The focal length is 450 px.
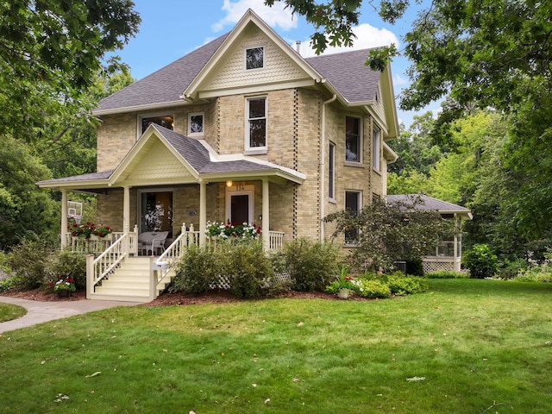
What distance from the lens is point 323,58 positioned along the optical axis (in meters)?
20.3

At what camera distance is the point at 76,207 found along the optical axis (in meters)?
22.2

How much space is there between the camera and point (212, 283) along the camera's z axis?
12.0 m

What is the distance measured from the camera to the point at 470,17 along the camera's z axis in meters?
6.69

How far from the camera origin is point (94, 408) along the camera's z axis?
15.2 ft

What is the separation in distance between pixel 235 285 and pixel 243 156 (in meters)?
5.50

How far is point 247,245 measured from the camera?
1213cm

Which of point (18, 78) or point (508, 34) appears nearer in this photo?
point (508, 34)

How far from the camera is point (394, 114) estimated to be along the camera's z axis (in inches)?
829

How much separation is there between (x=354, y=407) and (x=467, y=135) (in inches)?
1378

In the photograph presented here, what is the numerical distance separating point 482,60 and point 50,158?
1251 inches

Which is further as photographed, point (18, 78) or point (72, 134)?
point (72, 134)

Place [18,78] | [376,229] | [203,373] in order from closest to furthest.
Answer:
[203,373]
[18,78]
[376,229]

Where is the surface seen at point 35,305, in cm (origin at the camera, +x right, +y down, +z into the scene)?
(-601, 247, 1134)

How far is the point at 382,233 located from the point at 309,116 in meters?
4.62

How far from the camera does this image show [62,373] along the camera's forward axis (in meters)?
5.75

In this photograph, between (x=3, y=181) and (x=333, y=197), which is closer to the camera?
(x=333, y=197)

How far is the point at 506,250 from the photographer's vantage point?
27.3 meters

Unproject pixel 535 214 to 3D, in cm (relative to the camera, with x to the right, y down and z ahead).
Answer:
(392, 11, 686)

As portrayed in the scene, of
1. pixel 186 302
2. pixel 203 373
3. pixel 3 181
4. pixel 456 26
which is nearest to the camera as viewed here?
pixel 203 373

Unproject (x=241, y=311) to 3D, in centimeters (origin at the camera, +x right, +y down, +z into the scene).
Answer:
(-74, 222, 962)

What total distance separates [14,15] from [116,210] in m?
12.2

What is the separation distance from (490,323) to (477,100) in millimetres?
4056
